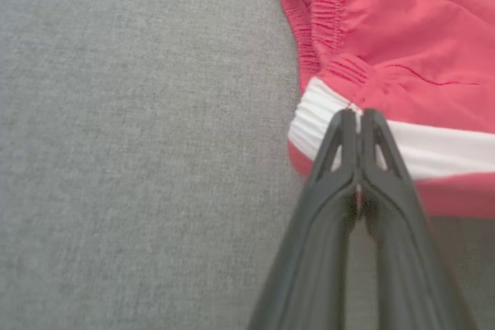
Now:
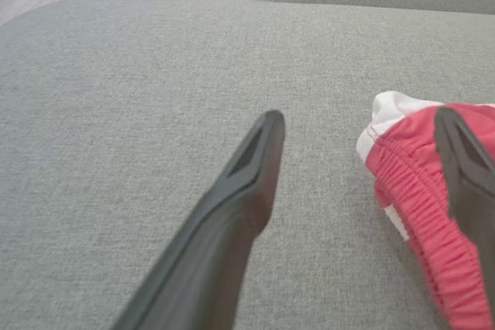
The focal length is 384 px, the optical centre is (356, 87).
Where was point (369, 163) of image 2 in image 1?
moved
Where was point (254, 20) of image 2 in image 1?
out of view
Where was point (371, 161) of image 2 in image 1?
moved
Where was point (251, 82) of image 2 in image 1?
out of view
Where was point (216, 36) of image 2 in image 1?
out of view
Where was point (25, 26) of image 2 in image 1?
out of view
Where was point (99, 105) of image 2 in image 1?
out of view
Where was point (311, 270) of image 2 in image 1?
out of view
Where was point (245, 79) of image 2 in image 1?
out of view
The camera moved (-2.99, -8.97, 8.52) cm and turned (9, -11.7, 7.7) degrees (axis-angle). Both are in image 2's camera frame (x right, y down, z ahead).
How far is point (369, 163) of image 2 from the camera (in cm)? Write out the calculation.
In image 1: it moved, so can't triangulate
Depth ≈ 17.3 cm
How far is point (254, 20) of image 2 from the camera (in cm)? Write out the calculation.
In image 1: out of view, so can't triangulate
Depth ≈ 35.4 cm
